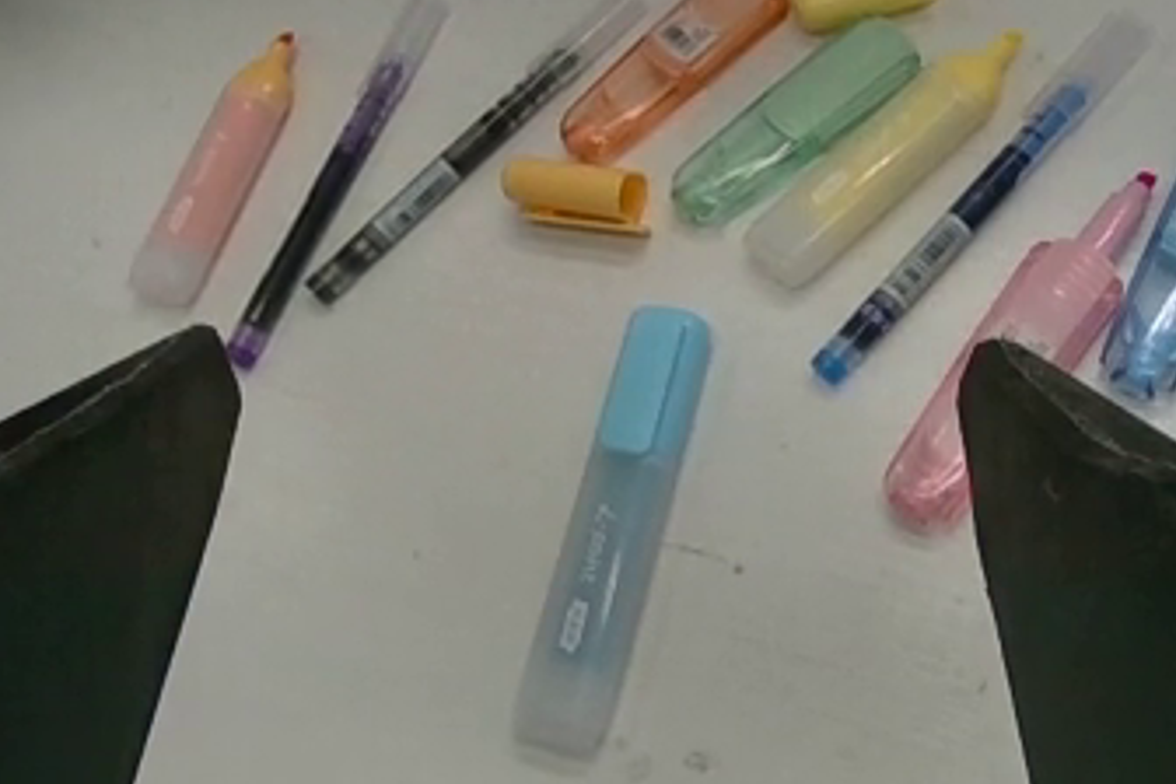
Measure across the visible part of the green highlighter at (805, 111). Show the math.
Physical span ~ 8.5 cm
Edge pixels: (680, 209), (904, 35)
Apparent span = sqrt((904 - 680)**2 + (209 - 35)**2) = 284 px
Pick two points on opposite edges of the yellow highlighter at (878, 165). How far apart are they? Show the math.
Physical span ~ 10.4 cm
Edge pixels: (760, 271), (1019, 41)
Apparent span = sqrt((1019 - 760)**2 + (271 - 41)**2) = 346 px
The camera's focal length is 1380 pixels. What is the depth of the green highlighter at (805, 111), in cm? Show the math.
Distance from the camera = focal length * physical span / apparent span = 1380 * 8.5 / 284 = 41.3 cm
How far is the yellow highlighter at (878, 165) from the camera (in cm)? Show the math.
Distance from the camera = focal length * physical span / apparent span = 1380 * 10.4 / 346 = 41.5 cm
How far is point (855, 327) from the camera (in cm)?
37.4
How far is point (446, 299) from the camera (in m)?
0.42
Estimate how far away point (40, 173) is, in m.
0.48
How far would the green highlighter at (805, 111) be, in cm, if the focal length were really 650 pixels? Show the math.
Distance from the camera = focal length * physical span / apparent span = 650 * 8.5 / 284 = 19.5 cm
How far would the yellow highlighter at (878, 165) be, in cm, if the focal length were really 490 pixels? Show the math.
Distance from the camera = focal length * physical span / apparent span = 490 * 10.4 / 346 = 14.7 cm
